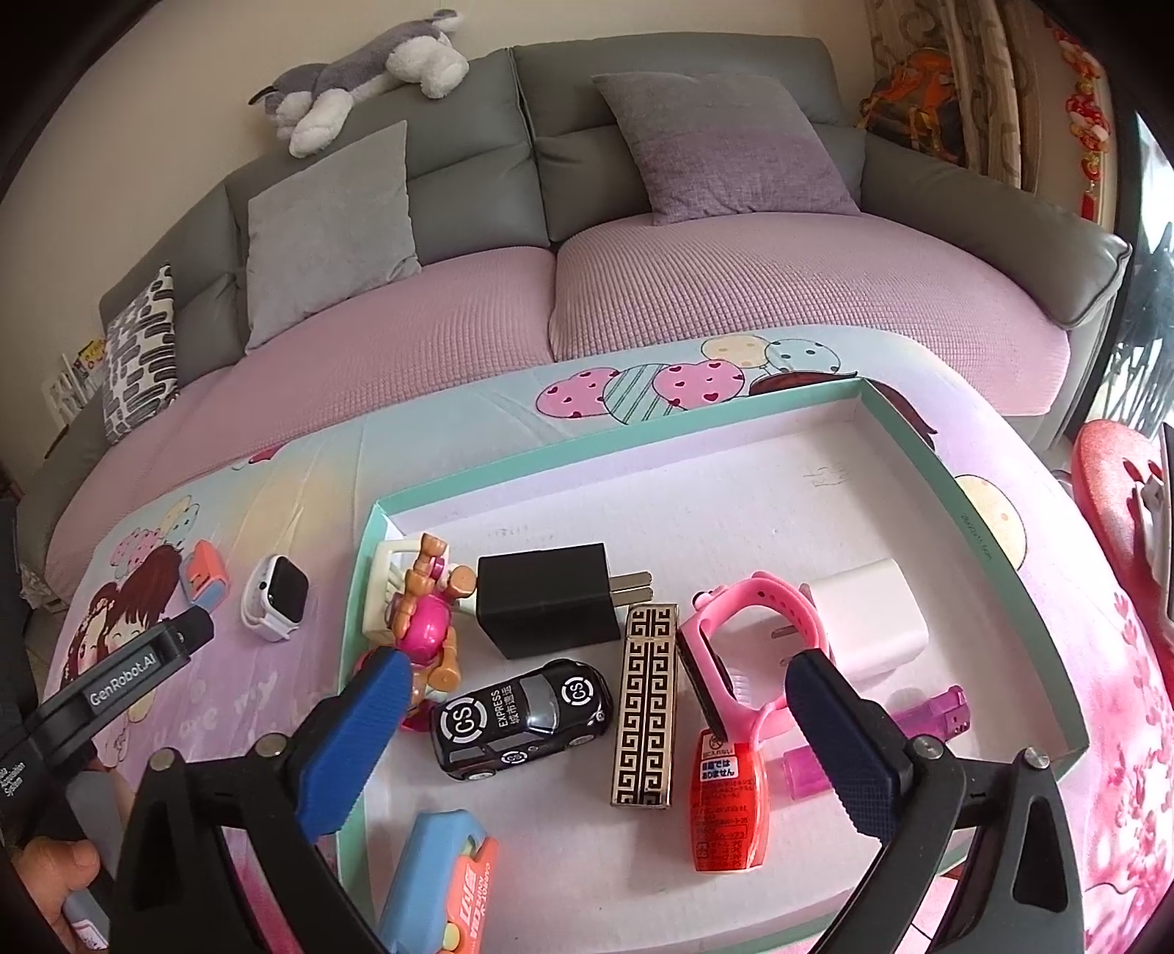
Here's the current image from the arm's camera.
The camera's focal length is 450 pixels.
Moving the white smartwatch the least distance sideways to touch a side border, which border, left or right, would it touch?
Left.
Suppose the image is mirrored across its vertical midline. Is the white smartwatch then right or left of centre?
Right.
